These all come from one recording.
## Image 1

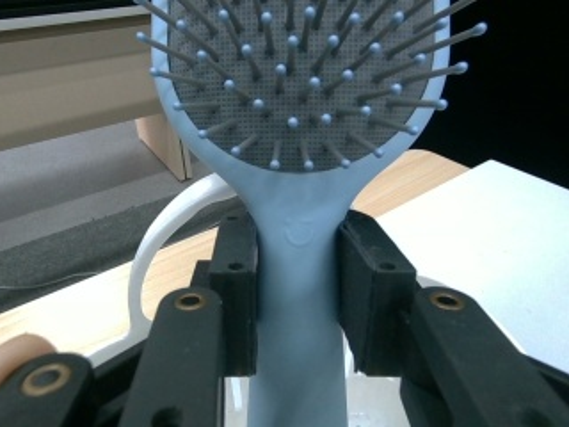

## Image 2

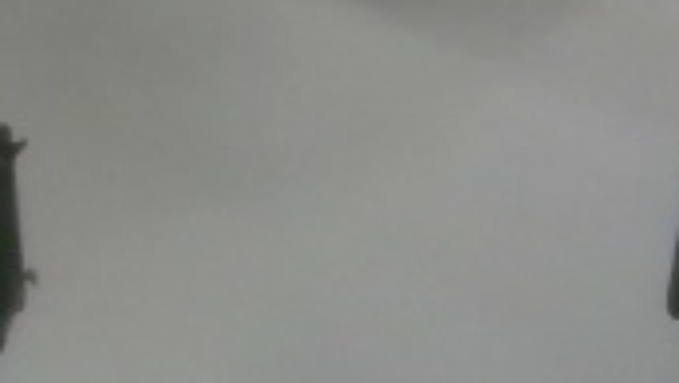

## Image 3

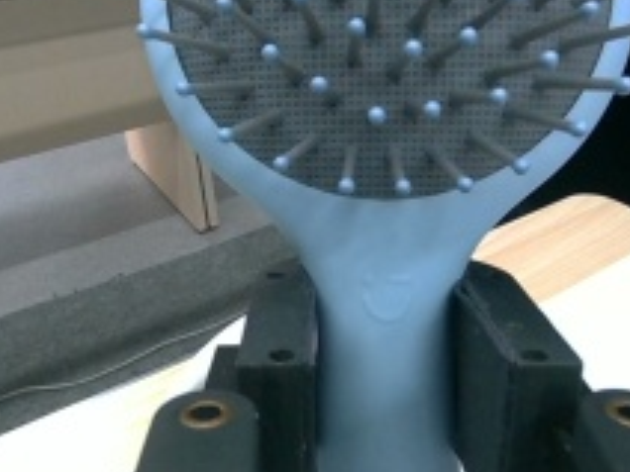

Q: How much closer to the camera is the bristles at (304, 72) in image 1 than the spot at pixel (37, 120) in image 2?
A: 18.6 centimetres
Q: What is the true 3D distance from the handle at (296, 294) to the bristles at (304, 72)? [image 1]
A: Roughly 5.1 centimetres
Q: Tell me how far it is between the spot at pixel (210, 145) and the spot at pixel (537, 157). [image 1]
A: Roughly 85.2 centimetres
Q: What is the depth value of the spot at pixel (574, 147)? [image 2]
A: Roughly 23.9 centimetres
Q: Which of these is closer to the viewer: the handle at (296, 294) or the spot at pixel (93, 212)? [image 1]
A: The handle at (296, 294)
